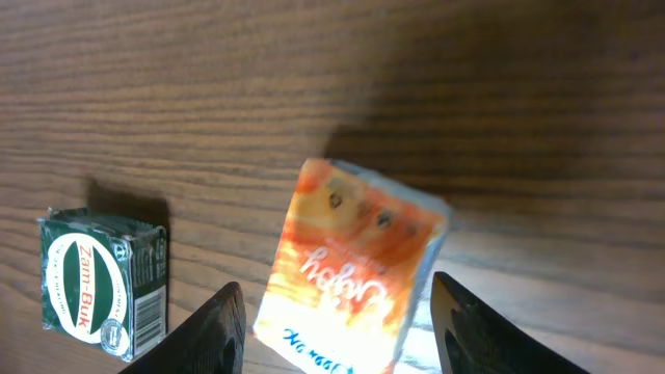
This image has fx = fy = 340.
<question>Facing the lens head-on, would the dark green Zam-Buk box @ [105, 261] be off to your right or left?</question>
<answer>Right</answer>
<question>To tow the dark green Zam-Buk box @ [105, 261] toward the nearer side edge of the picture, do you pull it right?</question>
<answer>No</answer>
